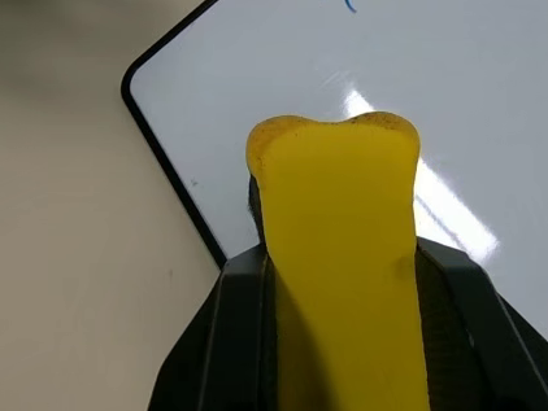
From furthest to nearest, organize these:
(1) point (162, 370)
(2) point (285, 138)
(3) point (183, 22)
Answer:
(3) point (183, 22), (2) point (285, 138), (1) point (162, 370)

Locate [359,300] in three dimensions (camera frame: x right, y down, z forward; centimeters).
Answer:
(1.5, 1.7, 9.1)

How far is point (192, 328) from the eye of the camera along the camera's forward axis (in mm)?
75

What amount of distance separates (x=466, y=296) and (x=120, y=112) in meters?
0.171

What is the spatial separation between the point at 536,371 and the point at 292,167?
53 mm

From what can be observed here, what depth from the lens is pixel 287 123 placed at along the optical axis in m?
0.101

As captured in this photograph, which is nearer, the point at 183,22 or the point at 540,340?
the point at 540,340

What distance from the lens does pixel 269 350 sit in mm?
75

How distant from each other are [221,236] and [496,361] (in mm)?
129

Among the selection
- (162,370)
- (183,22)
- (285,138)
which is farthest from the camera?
(183,22)

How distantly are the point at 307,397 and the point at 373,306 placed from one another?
0.020m

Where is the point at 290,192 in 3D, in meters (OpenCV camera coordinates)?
(0.003, -0.002, 0.096)

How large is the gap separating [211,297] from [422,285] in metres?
0.037

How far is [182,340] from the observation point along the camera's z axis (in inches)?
2.84

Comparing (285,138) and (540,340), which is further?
(285,138)

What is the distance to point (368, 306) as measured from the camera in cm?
9.1

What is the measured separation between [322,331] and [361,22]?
13.8 centimetres

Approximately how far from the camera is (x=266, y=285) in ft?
0.276

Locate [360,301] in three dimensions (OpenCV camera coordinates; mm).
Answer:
(15, 17, 91)

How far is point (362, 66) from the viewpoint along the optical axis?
18.8 centimetres

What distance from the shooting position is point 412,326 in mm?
91

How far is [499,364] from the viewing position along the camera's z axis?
2.51 inches
